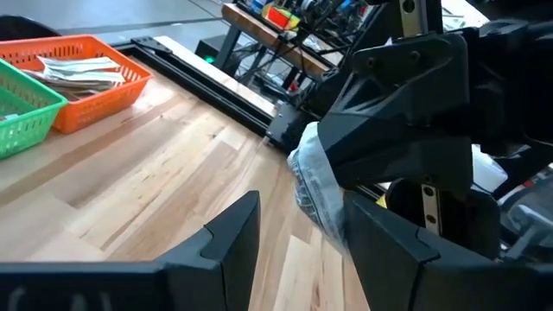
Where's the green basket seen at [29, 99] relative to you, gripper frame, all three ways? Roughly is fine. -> 0.27 metres left, then 0.01 metres up, then 0.19 metres forward.
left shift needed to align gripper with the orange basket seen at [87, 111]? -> Yep.
